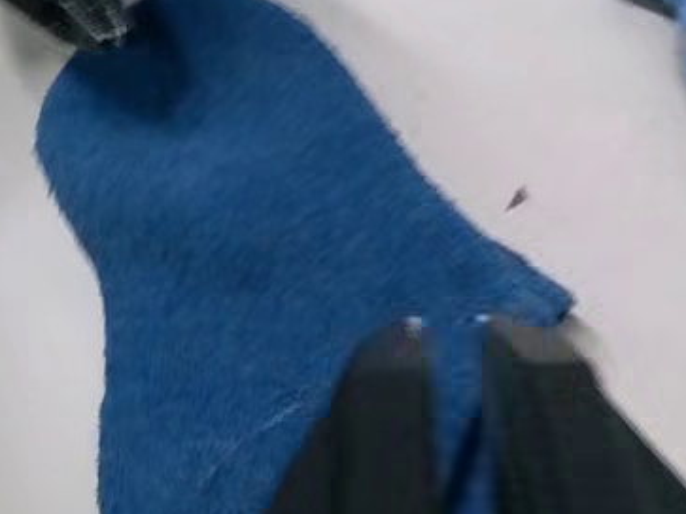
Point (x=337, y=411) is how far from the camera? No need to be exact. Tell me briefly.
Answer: The estimated depth of point (x=337, y=411) from the camera is 7 cm.
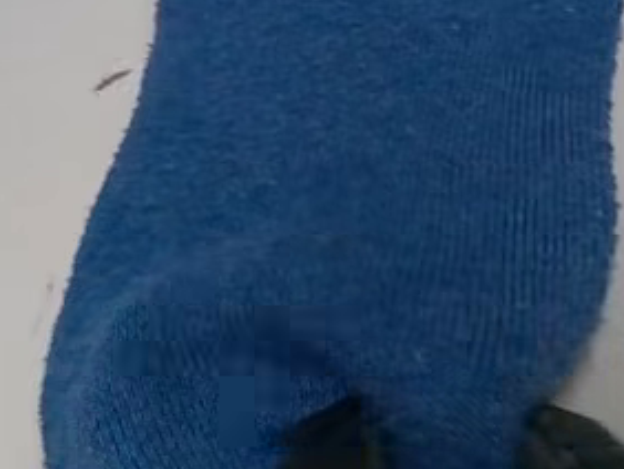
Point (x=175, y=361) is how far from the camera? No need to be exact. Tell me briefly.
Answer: The estimated depth of point (x=175, y=361) from the camera is 10 cm.
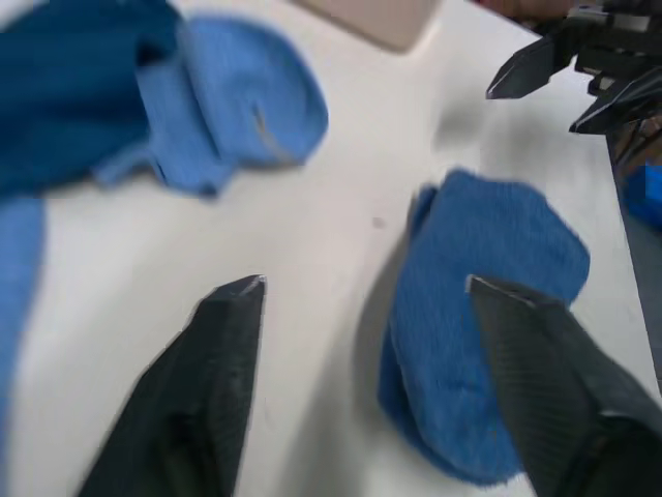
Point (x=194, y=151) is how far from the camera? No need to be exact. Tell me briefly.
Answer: The estimated depth of point (x=194, y=151) from the camera is 20 cm.
